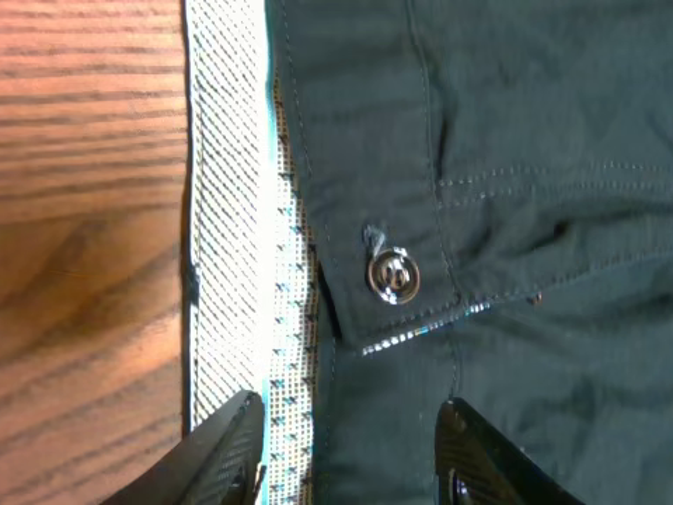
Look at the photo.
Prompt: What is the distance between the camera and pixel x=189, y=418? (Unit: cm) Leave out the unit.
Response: 12.7

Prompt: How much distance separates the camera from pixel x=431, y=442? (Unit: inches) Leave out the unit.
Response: 5.7

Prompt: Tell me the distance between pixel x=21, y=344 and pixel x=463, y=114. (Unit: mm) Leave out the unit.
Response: 137

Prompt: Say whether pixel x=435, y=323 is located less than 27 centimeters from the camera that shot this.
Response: yes

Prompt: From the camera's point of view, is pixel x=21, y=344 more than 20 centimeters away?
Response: no

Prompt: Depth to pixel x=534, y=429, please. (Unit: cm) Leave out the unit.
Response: 16.0

